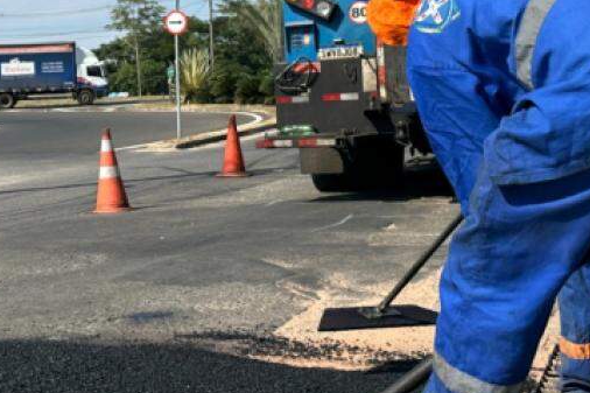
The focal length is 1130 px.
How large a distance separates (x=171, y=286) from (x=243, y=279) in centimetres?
45

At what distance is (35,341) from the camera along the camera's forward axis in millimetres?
5216

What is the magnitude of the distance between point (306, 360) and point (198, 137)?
20871 millimetres

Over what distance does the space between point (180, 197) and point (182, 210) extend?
1503mm

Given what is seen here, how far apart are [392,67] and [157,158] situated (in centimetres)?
1040

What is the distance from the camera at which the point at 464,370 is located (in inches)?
106

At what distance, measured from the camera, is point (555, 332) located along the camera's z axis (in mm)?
5235

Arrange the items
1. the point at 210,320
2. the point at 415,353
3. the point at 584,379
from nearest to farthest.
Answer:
the point at 584,379, the point at 415,353, the point at 210,320

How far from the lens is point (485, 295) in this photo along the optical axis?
2.64 metres

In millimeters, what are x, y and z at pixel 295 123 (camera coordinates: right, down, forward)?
(4, -705, 10847)

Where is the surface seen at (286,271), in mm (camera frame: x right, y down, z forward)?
(-58, 462, 7165)

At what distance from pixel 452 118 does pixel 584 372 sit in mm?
1182

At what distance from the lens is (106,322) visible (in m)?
5.72

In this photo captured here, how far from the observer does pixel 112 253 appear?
8.08 meters

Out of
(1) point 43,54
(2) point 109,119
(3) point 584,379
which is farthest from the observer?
(1) point 43,54

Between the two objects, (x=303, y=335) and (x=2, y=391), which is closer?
(x=2, y=391)

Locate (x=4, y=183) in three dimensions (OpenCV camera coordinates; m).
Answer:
(-4.21, -0.18, 16.23)

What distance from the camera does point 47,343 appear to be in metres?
5.10

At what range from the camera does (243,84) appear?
151ft

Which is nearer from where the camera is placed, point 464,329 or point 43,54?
point 464,329

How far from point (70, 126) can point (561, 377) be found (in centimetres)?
3282

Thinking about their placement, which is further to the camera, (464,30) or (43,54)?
(43,54)

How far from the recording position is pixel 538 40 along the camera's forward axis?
8.38ft
